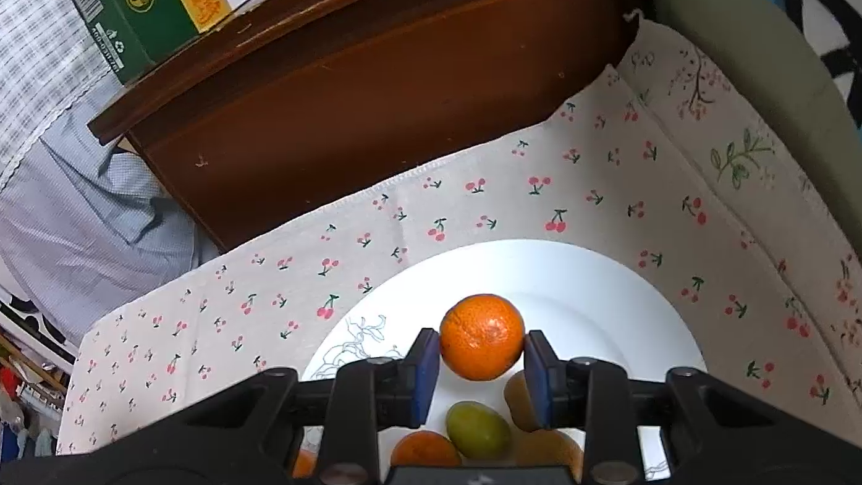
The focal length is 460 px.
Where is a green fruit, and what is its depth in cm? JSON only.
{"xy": [479, 434], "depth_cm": 17.5}
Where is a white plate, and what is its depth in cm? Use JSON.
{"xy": [593, 308], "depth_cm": 21.6}
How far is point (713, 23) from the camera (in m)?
0.194
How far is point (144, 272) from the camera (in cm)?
53.8
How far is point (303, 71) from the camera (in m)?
0.306
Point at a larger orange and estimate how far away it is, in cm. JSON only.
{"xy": [483, 328], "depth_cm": 14.0}
